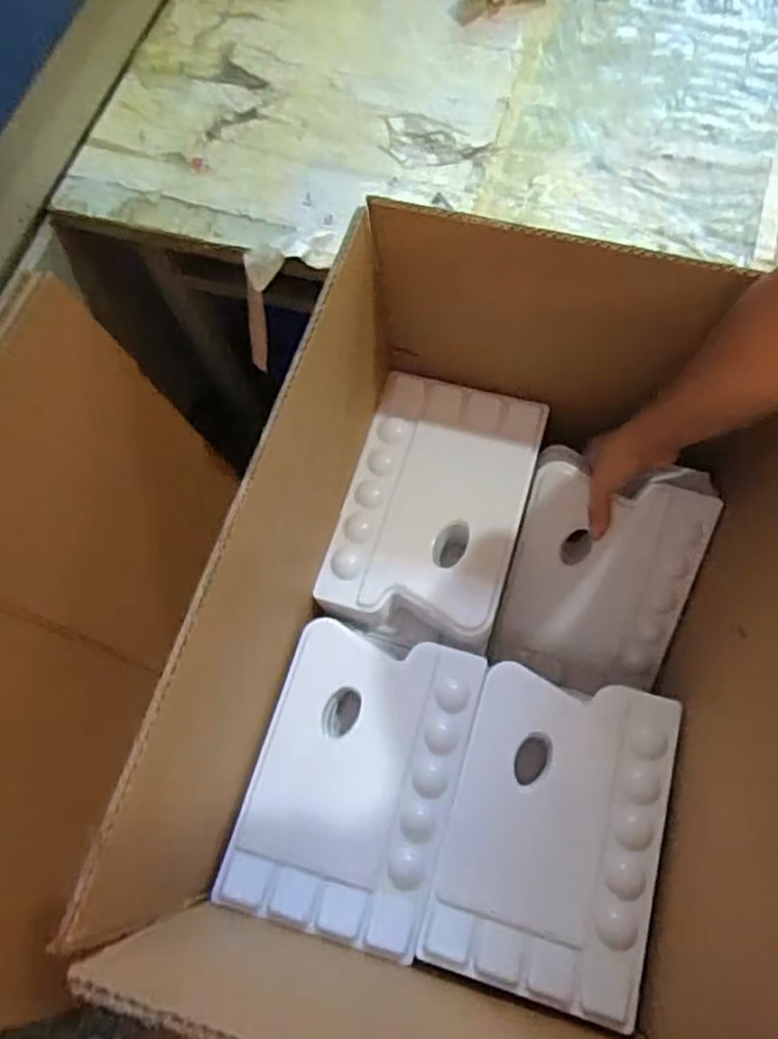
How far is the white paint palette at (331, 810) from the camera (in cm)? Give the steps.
Edge pixels: (426, 643), (333, 939)
Real span ≈ 25.3 cm
Span in pixels = √((426 - 333)² + (939 - 643)²) = 310 px
Focal length ≈ 710 px
Distance = focal length · real span / span in pixels = 710 · 25.3 / 310 = 57.9 cm
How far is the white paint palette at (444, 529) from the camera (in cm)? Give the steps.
Edge pixels: (464, 386), (394, 642)
Real span ≈ 24.7 cm
Span in pixels = √((464 - 394)² + (642 - 386)²) = 265 px
Distance = focal length · real span / span in pixels = 710 · 24.7 / 265 = 66.2 cm
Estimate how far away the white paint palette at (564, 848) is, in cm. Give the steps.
Edge pixels: (614, 687), (543, 1005)
Real span ≈ 25.5 cm
Span in pixels = √((614 - 543)² + (1005 - 687)²) = 326 px
Distance = focal length · real span / span in pixels = 710 · 25.5 / 326 = 55.5 cm
